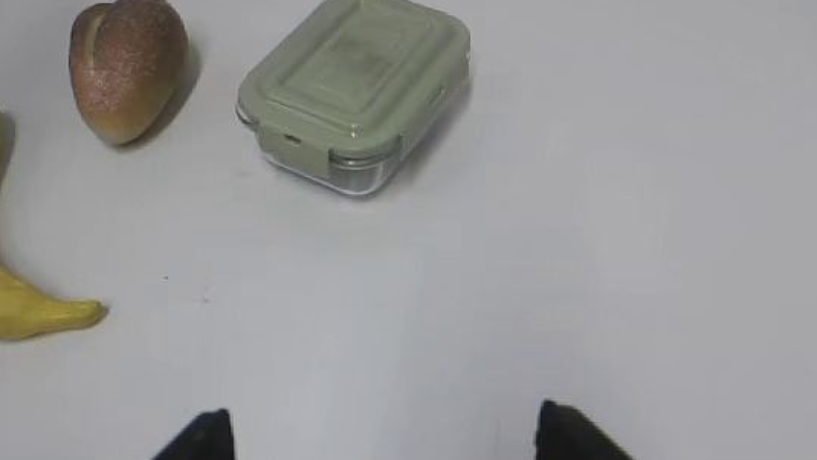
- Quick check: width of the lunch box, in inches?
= 5.5
